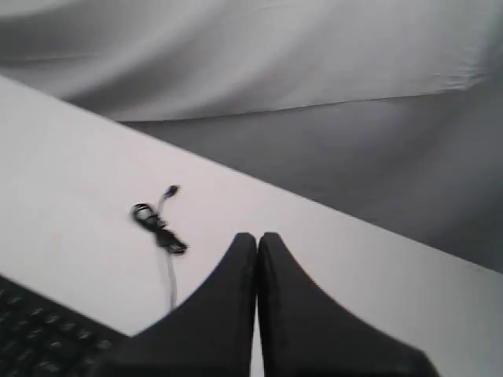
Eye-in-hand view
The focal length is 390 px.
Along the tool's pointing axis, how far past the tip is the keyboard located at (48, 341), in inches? 7.3 in
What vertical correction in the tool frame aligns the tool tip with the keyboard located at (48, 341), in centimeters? 19.9 cm down
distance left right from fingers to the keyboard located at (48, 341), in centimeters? 18.6 cm left
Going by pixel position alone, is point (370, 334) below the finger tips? yes
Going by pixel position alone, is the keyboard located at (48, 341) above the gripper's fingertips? no
